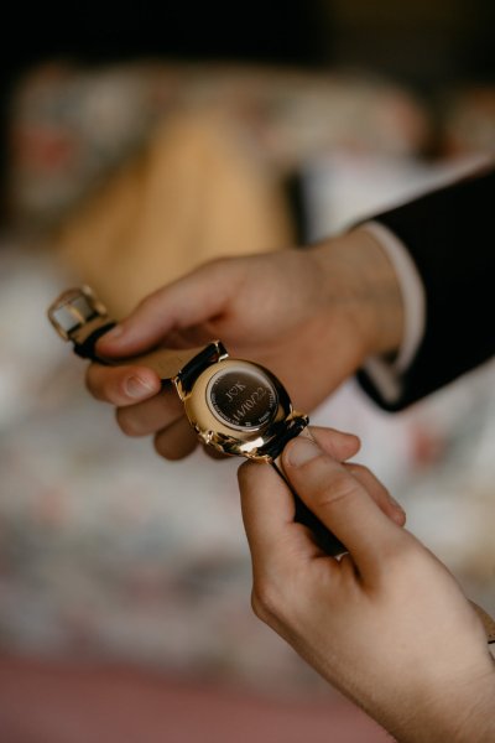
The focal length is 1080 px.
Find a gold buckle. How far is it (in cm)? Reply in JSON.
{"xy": [74, 311], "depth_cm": 40.6}
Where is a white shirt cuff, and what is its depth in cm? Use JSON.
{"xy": [411, 315], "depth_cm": 45.5}
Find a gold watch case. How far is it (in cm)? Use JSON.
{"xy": [238, 408], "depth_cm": 35.9}
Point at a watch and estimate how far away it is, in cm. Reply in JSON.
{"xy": [207, 395], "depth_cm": 36.0}
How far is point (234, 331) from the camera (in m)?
0.432
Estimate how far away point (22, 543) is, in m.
0.589
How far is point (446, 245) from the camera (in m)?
0.451
